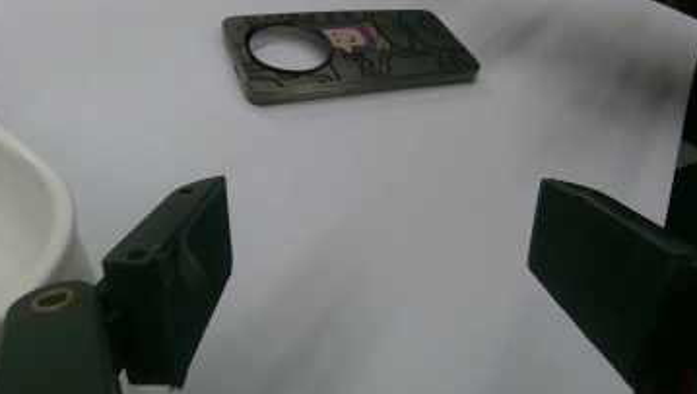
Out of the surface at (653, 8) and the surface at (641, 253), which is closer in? The surface at (641, 253) is the nearer one.
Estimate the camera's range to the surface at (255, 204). It's about 19.7 cm away.
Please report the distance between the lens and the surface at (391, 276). It's roughly 18.7 cm from the lens.
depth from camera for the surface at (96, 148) Somewhere near 19.8 cm.
